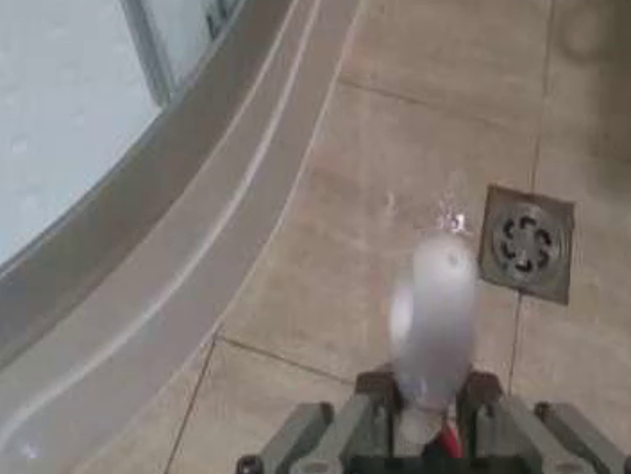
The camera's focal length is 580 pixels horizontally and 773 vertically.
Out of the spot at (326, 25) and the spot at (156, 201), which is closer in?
The closer one is the spot at (156, 201).
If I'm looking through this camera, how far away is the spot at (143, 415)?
It's about 43.0 cm away.
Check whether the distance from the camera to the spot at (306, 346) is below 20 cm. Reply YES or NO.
NO.
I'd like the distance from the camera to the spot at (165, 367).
43.7 cm or so.
